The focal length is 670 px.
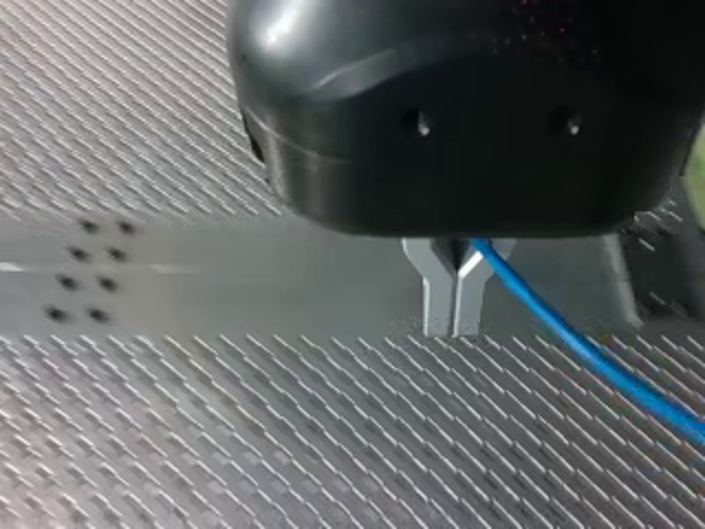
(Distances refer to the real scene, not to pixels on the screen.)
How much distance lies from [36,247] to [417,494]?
0.364 meters

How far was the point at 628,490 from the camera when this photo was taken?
43.0cm

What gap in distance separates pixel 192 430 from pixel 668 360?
0.352m

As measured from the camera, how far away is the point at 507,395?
18.69 inches

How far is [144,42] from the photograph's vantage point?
75.4cm

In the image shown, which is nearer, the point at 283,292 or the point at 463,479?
the point at 463,479

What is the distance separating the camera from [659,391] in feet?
1.567

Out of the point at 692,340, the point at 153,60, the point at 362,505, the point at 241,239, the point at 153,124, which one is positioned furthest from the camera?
the point at 153,60

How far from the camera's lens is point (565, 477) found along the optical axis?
0.435 m

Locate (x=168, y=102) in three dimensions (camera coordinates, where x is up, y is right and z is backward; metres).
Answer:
(0.160, -0.181, -0.688)

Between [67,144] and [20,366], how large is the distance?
0.242 metres

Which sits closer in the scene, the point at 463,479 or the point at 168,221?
the point at 463,479

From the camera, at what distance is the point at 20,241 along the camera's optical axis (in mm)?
568

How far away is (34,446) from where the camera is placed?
0.453 meters

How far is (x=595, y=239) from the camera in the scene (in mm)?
572

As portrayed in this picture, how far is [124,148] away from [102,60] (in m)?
0.147

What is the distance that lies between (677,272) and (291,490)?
35.9 centimetres

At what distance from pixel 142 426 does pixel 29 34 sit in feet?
1.675

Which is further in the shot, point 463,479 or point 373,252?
point 373,252

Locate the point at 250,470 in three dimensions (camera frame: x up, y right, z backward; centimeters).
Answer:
(-13.5, -6.7, -44.0)

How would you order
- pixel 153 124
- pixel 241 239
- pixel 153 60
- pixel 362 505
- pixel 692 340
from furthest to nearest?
1. pixel 153 60
2. pixel 153 124
3. pixel 241 239
4. pixel 692 340
5. pixel 362 505

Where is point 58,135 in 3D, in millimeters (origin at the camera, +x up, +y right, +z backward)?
(120, -273, -655)

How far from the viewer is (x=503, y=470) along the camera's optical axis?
0.438 m
